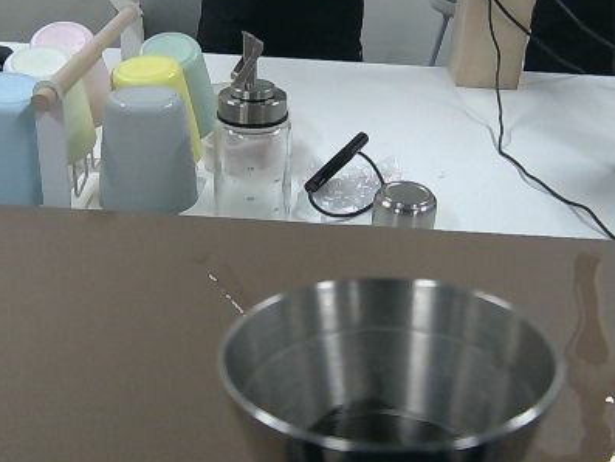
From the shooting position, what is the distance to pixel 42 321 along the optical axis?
0.387 metres

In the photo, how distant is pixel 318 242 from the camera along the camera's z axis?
18.42 inches

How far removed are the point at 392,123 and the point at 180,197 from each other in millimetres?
451

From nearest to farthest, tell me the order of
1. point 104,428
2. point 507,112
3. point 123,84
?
point 104,428, point 123,84, point 507,112

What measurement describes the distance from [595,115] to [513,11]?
7.25 inches

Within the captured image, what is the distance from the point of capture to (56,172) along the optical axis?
51.2 centimetres

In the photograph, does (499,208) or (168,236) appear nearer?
(168,236)

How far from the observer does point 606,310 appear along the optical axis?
0.420 m

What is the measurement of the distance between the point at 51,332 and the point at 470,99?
30.03 inches

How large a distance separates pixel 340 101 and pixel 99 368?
678mm

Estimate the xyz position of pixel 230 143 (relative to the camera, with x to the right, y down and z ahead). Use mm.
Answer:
(-56, -63, 517)

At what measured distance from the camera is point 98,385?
13.75 inches

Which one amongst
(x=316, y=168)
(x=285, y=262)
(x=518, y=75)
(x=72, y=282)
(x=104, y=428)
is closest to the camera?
(x=104, y=428)

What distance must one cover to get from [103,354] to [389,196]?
336 mm

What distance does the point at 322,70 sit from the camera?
1.079 meters

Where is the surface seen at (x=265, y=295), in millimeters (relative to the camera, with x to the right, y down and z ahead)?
(-24, 37, 417)

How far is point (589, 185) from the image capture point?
797 millimetres

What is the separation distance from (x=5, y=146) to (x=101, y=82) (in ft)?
0.513

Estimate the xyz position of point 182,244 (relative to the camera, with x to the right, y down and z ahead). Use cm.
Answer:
(-7.9, 0.8, 45.8)

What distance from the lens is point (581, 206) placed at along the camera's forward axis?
2.463 feet

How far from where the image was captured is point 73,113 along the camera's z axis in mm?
579

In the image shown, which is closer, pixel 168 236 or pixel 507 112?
pixel 168 236

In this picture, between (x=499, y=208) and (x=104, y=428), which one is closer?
(x=104, y=428)
